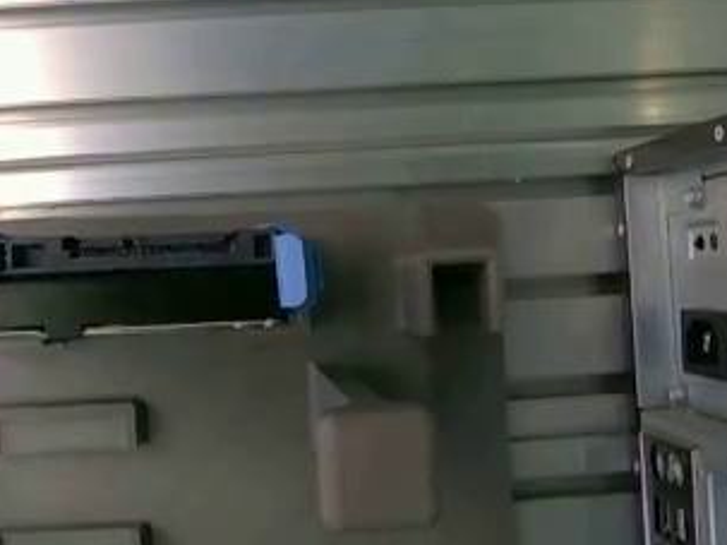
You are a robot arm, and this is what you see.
Query: Seen from the camera, which is farther off, point (197,118) or the disk at pixel (63,279)?
Result: point (197,118)
Query: Give me the depth of point (490,243).
Result: 15.1 inches
Query: what depth is point (694,219) at
Result: 14.2 inches
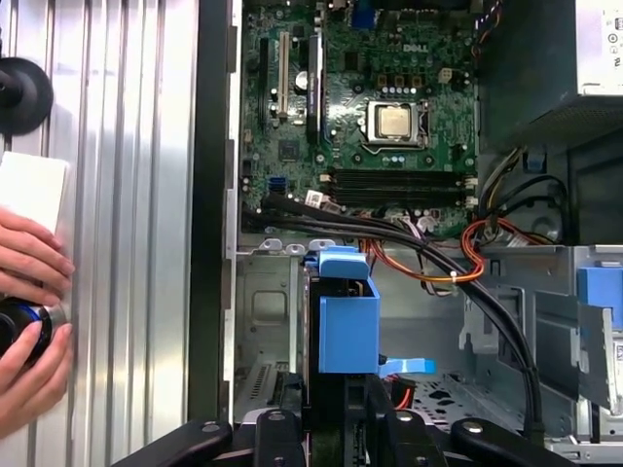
Query: Seen from the camera, which is farther off, point (587,197) or the disk at pixel (347,316)?
Result: point (587,197)
Query: Give me the depth of point (46,298).
Result: 15.1 inches
Query: what depth is point (461,432) at
Result: 4.0 inches
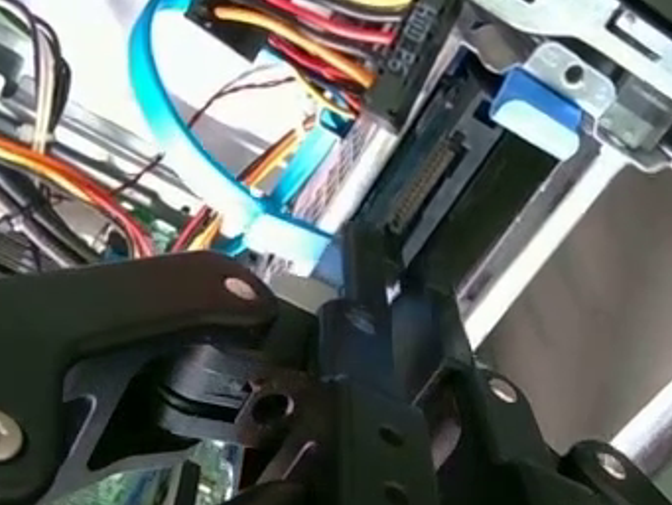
Query: Seen from the camera, which is farther off, point (639,283) or point (296,257)?
Result: point (639,283)
Query: Give me the depth of point (604,72).
Result: 5.6 inches
Query: what depth is point (649,448) at
Result: 6.5 inches
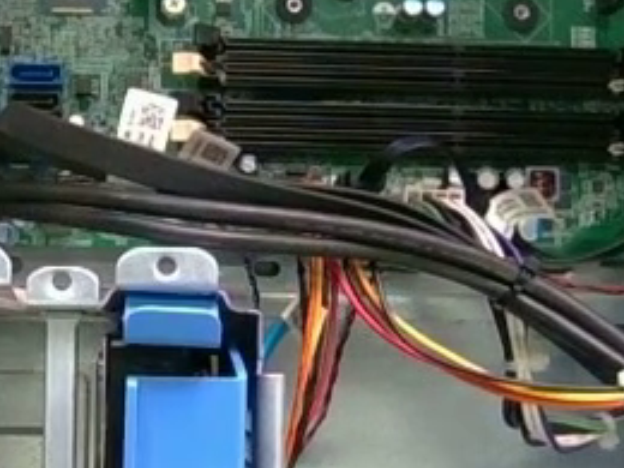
Query: Seen from the camera, which is farther off, the bright blue plastic rail at pixel (186,433) or point (238,116)?
Result: point (238,116)
Query: Give me the depth of point (202,145).
Result: 9.5 inches
Query: what depth is point (282,54) at
Result: 12.0 inches
